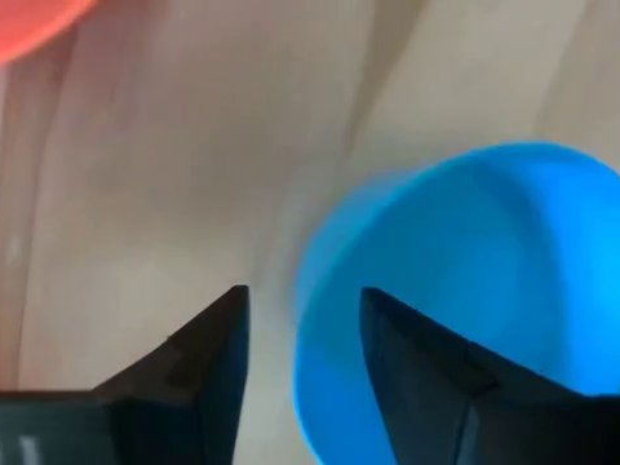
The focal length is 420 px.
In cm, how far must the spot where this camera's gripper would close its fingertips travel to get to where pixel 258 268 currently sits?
4.9

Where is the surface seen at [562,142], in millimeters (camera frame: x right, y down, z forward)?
(106, -38, 185)

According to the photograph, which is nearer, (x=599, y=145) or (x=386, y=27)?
(x=386, y=27)

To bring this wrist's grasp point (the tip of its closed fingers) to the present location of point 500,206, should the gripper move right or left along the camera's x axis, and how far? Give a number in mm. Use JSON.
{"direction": "right", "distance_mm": 64}

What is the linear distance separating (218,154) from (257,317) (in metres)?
0.06

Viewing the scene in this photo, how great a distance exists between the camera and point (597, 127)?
7.42 inches

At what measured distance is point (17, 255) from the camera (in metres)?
0.13

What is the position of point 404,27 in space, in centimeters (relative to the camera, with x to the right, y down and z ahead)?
(3.3, -7.1, 14.9)

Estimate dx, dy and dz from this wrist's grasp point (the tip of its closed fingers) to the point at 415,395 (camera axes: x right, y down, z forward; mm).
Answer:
(18, 9, -33)

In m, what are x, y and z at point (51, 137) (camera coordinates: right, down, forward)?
(-0.079, -0.029, 0.121)

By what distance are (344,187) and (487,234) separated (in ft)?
0.17

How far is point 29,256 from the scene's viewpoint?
0.417 feet

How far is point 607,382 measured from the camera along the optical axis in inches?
5.82

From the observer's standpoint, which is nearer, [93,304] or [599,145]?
[93,304]

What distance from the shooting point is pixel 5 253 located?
0.409 ft

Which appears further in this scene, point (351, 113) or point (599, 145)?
point (599, 145)

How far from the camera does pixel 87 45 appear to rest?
0.387ft

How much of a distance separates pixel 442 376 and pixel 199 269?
10.0 cm

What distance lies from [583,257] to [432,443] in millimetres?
106

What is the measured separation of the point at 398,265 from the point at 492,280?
37 mm

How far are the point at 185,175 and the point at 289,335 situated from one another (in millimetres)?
75

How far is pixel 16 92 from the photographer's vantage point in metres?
0.12

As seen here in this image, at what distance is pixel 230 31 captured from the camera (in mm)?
130

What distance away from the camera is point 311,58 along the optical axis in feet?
0.46

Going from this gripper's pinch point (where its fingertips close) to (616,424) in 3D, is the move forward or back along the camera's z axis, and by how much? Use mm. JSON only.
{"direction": "back", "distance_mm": 69}

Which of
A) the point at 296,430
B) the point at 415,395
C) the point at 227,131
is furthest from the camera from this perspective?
the point at 296,430

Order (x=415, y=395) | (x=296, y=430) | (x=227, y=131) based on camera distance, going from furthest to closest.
(x=296, y=430), (x=227, y=131), (x=415, y=395)
